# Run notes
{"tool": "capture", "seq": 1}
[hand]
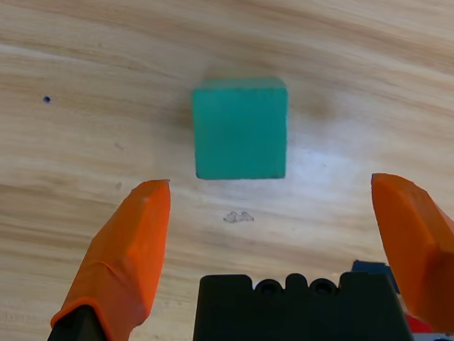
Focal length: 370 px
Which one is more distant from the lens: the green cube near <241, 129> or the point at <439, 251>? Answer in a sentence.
Of the green cube near <241, 129> and the point at <439, 251>, the more remote from the camera is the green cube near <241, 129>.

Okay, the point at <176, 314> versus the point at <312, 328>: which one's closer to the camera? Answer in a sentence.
For the point at <176, 314> versus the point at <312, 328>, closer to the camera is the point at <312, 328>.

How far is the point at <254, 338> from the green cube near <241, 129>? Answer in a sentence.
The Euclidean distance from the point at <254, 338> to the green cube near <241, 129> measures 10.1 cm.

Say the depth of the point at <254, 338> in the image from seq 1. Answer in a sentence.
Seen from the camera, the point at <254, 338> in the image from seq 1 lies at a depth of 6.7 cm.

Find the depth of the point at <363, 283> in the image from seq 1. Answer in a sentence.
The range from the camera to the point at <363, 283> in the image from seq 1 is 7.7 cm.

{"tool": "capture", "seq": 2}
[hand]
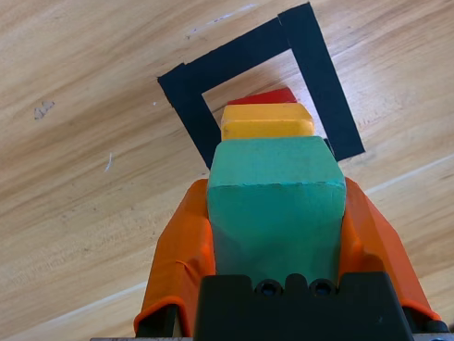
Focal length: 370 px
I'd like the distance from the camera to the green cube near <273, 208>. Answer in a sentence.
The camera is separated from the green cube near <273, 208> by 10.7 cm.

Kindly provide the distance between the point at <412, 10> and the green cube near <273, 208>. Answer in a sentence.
The segment joining the point at <412, 10> and the green cube near <273, 208> has a length of 17.5 cm.

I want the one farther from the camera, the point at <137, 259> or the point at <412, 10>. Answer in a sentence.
For the point at <137, 259> versus the point at <412, 10>, the deeper object is the point at <137, 259>.

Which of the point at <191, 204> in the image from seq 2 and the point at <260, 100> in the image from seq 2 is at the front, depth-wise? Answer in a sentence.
Looking at the point at <191, 204> in the image from seq 2 and the point at <260, 100> in the image from seq 2, what sits nearer the lens is the point at <191, 204> in the image from seq 2.

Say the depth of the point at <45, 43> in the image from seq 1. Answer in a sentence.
By my estimate, the point at <45, 43> in the image from seq 1 is 18.7 cm from the camera.

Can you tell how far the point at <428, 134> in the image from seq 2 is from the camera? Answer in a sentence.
The point at <428, 134> in the image from seq 2 is at a depth of 23.5 cm.

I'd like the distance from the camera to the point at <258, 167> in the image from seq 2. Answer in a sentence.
The photo places the point at <258, 167> in the image from seq 2 at a depth of 11.4 cm.

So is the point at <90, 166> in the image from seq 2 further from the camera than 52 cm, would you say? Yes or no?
No

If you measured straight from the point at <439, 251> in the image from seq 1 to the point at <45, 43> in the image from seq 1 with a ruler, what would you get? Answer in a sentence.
The 3D distance between the point at <439, 251> in the image from seq 1 and the point at <45, 43> in the image from seq 1 comes to 19.4 cm.

